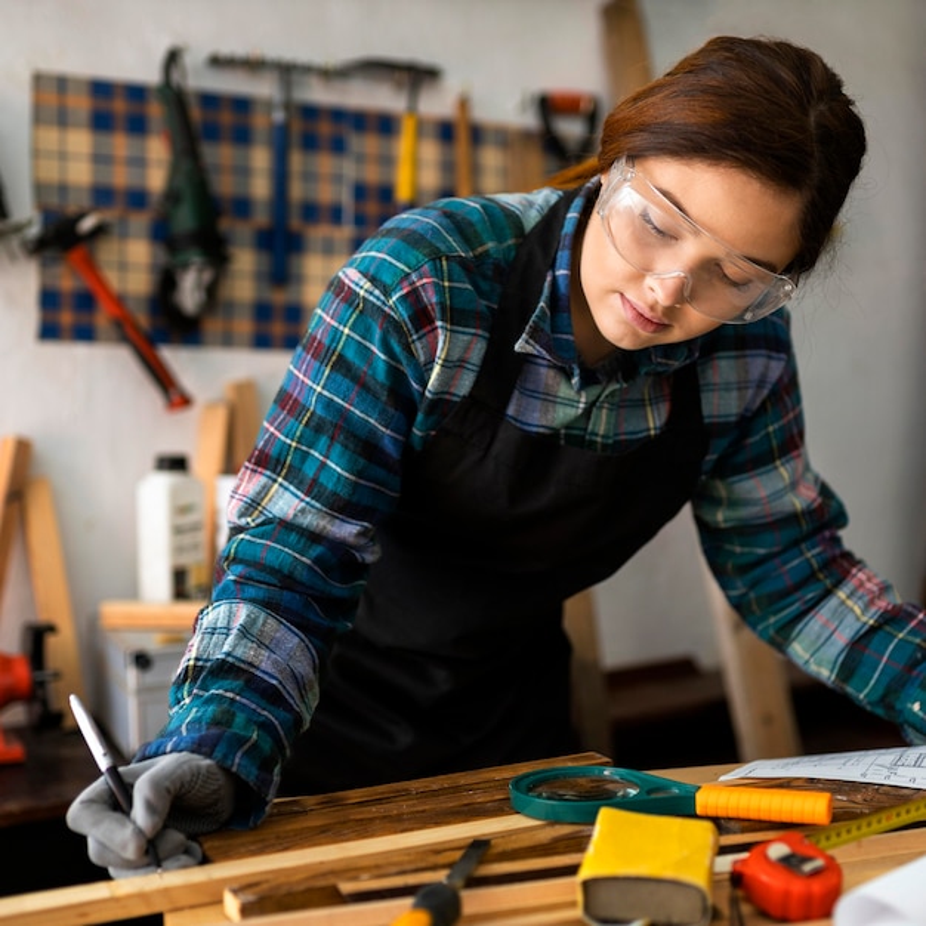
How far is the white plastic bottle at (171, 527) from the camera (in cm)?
254.5
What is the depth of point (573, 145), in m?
3.10
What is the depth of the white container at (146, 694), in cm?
233.4
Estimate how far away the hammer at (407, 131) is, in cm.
290.0
